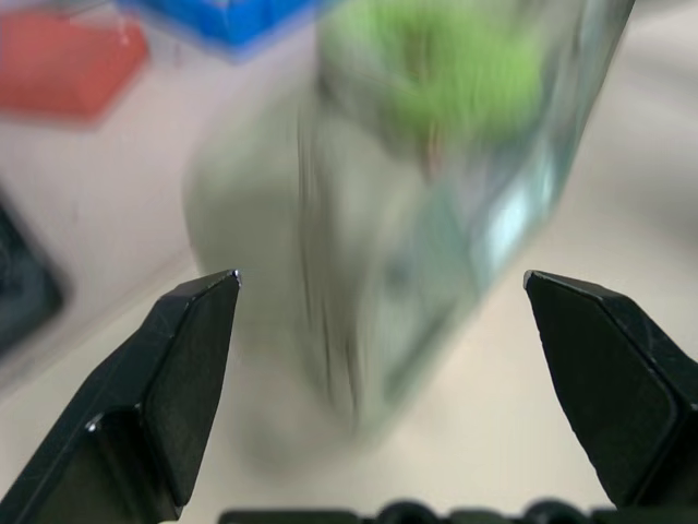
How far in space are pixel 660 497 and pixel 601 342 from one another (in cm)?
2.5

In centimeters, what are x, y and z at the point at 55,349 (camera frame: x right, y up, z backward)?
(-17.8, -5.2, -26.1)

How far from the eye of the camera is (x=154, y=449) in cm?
6.2

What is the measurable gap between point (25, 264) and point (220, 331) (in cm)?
23.3

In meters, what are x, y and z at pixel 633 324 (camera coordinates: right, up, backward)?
(0.048, -0.010, -0.072)

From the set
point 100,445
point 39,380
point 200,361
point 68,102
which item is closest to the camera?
point 100,445

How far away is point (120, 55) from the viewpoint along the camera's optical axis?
393mm

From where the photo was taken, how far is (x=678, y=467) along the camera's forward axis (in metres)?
0.063

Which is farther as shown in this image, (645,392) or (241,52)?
(241,52)

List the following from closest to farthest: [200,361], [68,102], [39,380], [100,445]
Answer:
[100,445], [200,361], [39,380], [68,102]

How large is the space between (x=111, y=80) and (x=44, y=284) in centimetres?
22.7

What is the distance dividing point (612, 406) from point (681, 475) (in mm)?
13

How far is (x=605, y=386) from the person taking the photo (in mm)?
75

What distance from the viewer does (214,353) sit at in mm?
86

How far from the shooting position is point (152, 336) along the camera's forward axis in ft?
0.226

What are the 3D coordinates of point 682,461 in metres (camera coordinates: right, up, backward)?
(0.049, -0.029, -0.063)

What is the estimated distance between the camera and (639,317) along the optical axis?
7.4 cm

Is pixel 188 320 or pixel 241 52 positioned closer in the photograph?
pixel 188 320

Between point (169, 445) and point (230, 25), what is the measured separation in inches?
16.90

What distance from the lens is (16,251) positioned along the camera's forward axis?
0.267 m

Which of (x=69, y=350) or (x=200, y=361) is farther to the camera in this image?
(x=69, y=350)

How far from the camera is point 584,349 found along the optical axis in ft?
0.272
